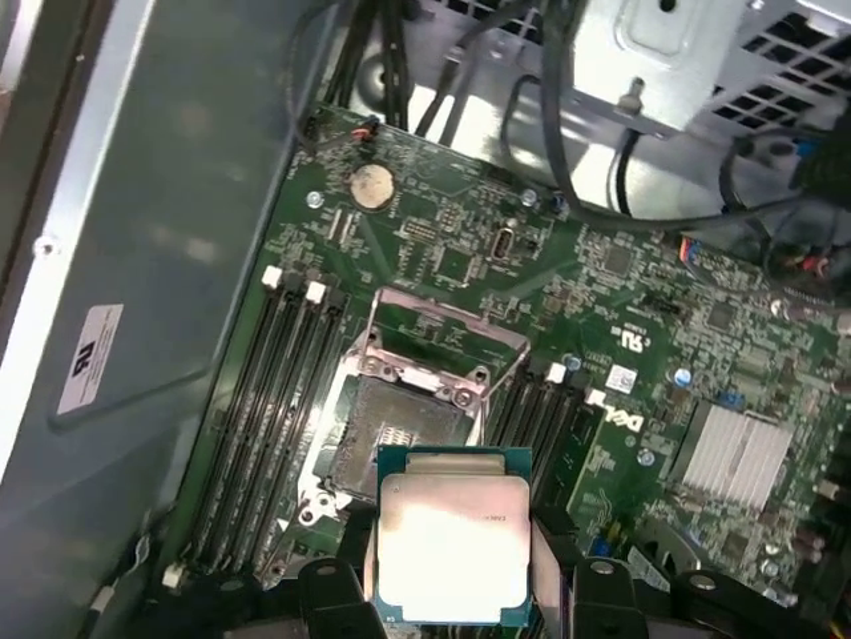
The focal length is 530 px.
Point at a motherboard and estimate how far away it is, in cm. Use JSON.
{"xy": [681, 416], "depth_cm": 26.2}
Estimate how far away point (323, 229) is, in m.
0.250
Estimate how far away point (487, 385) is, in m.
0.257
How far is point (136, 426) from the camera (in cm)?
18.8
